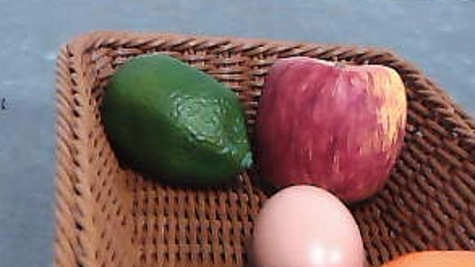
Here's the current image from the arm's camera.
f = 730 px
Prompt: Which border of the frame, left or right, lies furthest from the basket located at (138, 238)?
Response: Right

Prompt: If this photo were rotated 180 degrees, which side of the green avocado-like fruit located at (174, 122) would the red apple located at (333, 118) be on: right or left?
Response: Left

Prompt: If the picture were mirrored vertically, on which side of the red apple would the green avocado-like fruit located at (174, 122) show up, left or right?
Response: Left

